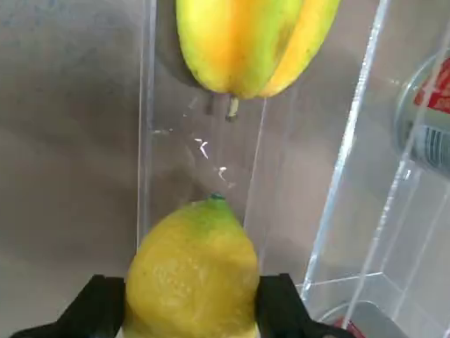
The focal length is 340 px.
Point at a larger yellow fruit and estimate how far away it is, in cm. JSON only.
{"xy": [254, 20], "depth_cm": 12.2}
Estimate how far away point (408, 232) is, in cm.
29.9
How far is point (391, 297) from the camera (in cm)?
33.3
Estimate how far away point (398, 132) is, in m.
0.138
